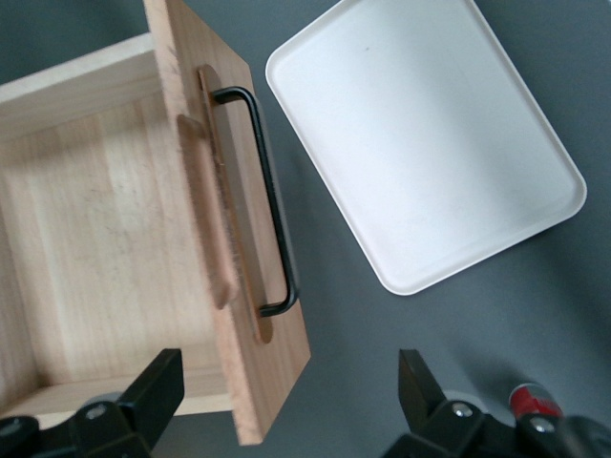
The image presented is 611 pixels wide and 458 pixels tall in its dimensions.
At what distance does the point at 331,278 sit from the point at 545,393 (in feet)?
1.00

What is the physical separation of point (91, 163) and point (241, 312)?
23.8 cm

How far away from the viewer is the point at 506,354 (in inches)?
18.65

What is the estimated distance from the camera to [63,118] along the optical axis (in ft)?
1.16

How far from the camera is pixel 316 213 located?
0.52 metres

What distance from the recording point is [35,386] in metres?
0.38

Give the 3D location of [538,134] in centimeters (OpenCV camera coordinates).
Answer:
(27.8, -11.6, 44.3)

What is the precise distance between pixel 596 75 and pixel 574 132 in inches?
2.60

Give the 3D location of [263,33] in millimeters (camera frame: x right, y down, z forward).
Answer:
(-67, -280, 523)

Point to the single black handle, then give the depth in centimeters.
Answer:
[272, 197], 25.6 centimeters

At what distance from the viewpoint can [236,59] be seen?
334 millimetres

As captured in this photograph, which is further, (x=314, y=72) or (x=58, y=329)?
(x=314, y=72)

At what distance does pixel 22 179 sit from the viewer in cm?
38.1

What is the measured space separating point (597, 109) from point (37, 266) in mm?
651

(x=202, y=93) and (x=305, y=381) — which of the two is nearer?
(x=202, y=93)

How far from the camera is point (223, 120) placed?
26.8cm

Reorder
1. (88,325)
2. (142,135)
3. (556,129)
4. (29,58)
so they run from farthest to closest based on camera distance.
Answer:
(29,58), (556,129), (88,325), (142,135)

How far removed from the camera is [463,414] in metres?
0.09
